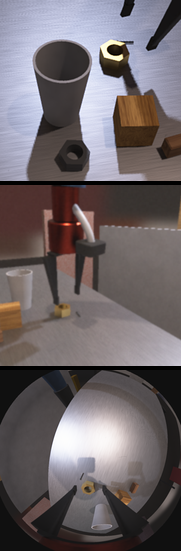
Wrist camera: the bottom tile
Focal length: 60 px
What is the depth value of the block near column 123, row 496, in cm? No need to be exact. about 14 centimetres
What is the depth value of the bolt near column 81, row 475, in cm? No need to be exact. about 18 centimetres
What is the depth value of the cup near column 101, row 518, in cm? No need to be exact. about 12 centimetres
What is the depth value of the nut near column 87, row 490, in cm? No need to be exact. about 18 centimetres
